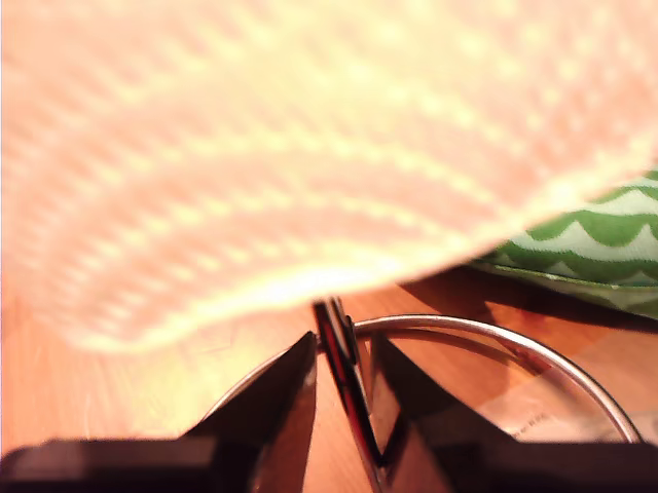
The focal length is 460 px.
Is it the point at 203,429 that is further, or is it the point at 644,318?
the point at 644,318

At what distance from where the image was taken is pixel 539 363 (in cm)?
16.7

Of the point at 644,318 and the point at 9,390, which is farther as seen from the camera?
the point at 9,390

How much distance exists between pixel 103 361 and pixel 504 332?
0.172 m

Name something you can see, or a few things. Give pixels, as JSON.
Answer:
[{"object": "ring", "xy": [494, 333]}]

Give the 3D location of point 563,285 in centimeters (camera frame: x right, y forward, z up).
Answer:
(8.0, 16.4, -1.3)

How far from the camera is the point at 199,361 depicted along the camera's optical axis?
198mm

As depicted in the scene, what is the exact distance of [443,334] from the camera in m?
0.185

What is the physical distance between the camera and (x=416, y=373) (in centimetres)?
10.3

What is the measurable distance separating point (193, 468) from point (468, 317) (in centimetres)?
15.3

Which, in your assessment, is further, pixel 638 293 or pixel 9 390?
pixel 9 390

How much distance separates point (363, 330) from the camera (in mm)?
194

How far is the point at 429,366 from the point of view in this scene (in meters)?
0.175

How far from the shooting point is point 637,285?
152 millimetres

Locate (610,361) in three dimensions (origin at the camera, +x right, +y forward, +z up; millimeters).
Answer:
(95, 162, -39)

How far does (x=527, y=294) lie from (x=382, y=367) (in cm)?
11.0

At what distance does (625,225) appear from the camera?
0.147 meters

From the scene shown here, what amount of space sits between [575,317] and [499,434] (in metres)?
0.119
